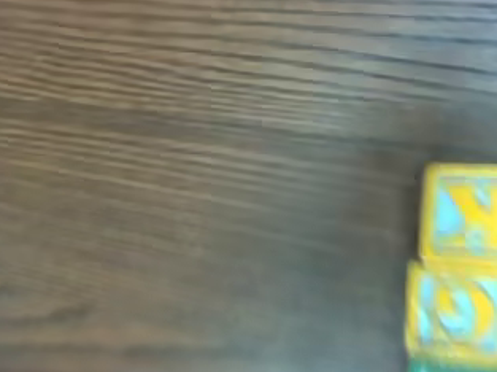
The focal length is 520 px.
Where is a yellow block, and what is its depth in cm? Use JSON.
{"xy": [462, 298], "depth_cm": 15.4}
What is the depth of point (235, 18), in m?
0.193
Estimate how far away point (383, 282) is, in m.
0.191
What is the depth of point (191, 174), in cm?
21.1
